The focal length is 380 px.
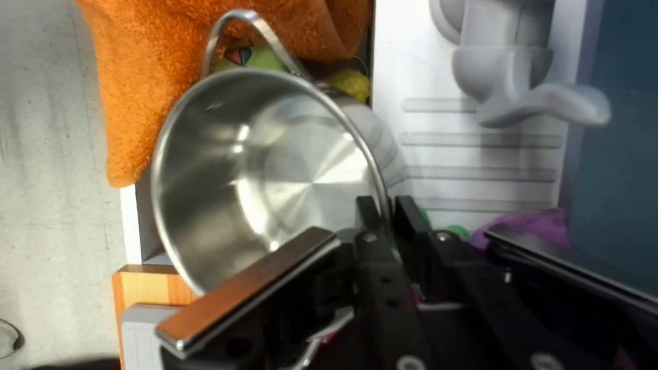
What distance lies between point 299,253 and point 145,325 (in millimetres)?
170

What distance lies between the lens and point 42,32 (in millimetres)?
773

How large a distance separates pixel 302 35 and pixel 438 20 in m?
0.070

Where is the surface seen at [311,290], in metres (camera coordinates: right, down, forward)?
(-0.005, 0.031, 0.111)

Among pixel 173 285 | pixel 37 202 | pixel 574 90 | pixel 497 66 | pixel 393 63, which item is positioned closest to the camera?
pixel 574 90

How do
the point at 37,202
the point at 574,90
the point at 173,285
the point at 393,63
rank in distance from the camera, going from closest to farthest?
the point at 574,90 < the point at 393,63 < the point at 173,285 < the point at 37,202

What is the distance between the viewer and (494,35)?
14.0cm

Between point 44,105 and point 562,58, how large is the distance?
0.959 meters

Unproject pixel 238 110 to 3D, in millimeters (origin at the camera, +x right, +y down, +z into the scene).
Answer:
(-45, -38, 187)

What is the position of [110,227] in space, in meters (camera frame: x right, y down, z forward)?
(-0.494, 0.093, 0.852)

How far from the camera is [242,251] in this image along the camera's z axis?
0.675 feet

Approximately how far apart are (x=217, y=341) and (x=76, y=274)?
1.002m

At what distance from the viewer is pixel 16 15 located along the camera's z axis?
772mm

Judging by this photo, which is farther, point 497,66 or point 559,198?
point 559,198

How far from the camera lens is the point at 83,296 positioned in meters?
0.899

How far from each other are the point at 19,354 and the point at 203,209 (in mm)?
1114

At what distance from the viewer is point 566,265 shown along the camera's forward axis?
0.104m

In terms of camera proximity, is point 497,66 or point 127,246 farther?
point 127,246

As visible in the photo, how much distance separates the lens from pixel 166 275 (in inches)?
9.31

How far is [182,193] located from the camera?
0.640 ft

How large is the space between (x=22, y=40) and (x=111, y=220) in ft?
1.346

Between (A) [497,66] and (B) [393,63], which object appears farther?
(B) [393,63]

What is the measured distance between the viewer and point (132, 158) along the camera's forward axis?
0.726ft
